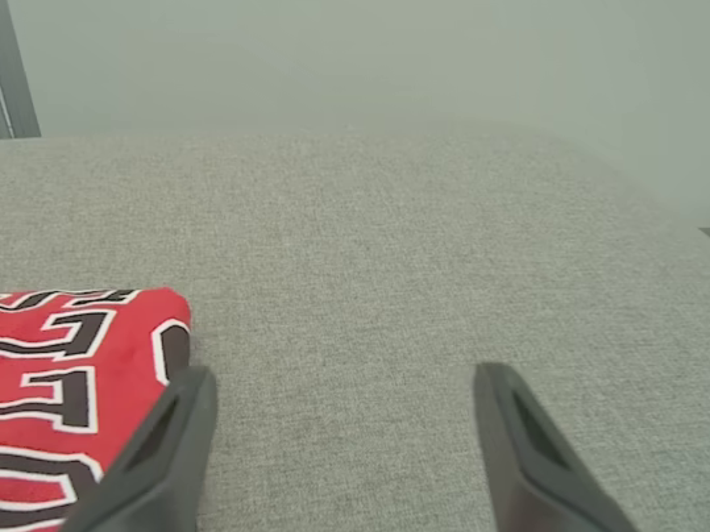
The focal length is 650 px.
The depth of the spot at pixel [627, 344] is 28.4 cm.
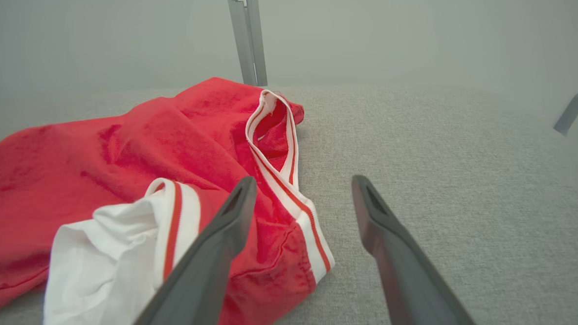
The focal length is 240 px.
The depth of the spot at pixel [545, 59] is 64.7 cm.
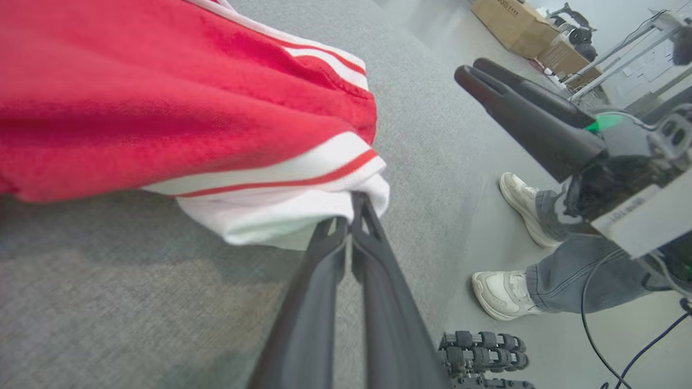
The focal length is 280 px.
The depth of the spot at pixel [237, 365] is 11.0 cm.
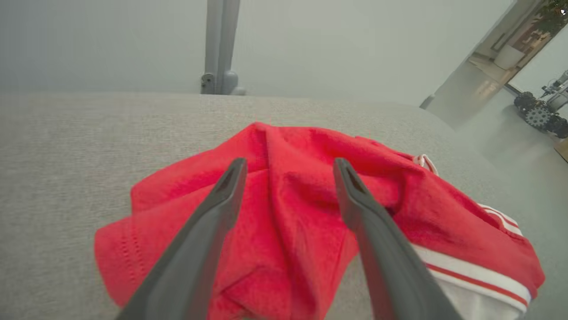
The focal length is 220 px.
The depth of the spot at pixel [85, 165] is 17.2 cm.
